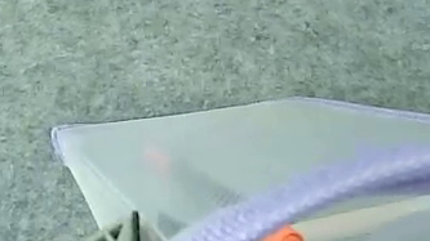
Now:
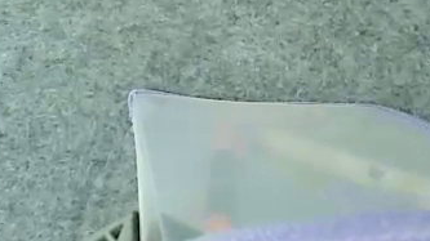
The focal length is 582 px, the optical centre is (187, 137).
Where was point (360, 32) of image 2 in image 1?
[256, 37]
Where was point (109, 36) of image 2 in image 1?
[14, 79]
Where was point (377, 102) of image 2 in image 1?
[282, 100]
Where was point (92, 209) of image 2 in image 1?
out of view
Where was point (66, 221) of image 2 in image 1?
out of view
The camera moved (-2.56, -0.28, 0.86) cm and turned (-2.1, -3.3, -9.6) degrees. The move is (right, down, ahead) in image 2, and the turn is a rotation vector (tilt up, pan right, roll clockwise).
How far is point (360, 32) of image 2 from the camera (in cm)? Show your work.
Same point in image 1: (256, 37)
Lens distortion: small
Corrected for the turn = (256, 37) rotated by (2.1, 3.3, 9.6) degrees = (309, 30)
Shift in x = 309 - 360 = -51 px
Pixels from centre = 309 - 187 = 122 px
Depth = (focal length * move right - pixels from centre * move ahead) / shift = (582 * (-2.56) - 122 * 0.86) / (-51) = (-1489.92 - 104.92) / (-51) = -1594.84 / (-51) = 31.3 cm
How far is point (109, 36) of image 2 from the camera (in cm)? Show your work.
Same point in image 1: (14, 79)
Lens distortion: small
Corrected for the turn = (14, 79) rotated by (2.1, 3.3, 9.6) degrees = (63, 33)
Shift in x = 63 - 109 = -46 px
Pixels from centre = 63 - 187 = -124 px
Depth = (focal length * move right - pixels from centre * move ahead) / shift = (582 * (-2.56) - (-124) * 0.86) / (-46) = (-1489.92 - (-106.64)) / (-46) = -1383.28 / (-46) = 30.1 cm
